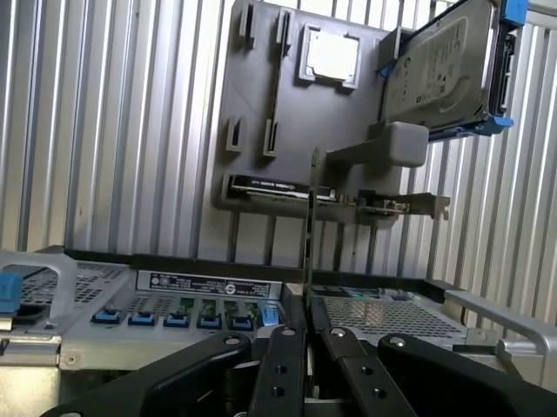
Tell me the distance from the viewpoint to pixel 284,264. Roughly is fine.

roughly 38 cm

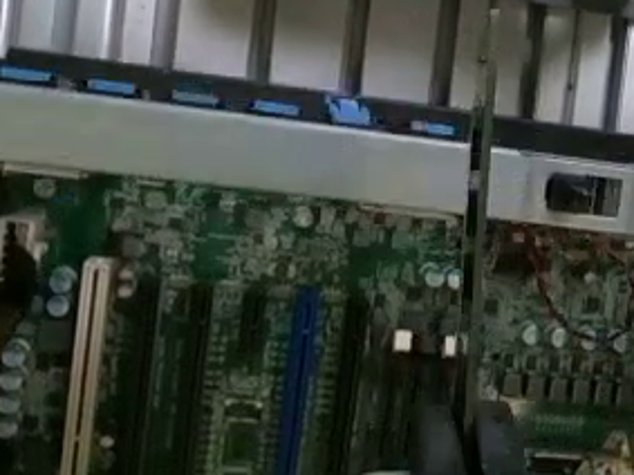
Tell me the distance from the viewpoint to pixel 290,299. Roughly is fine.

roughly 37 cm

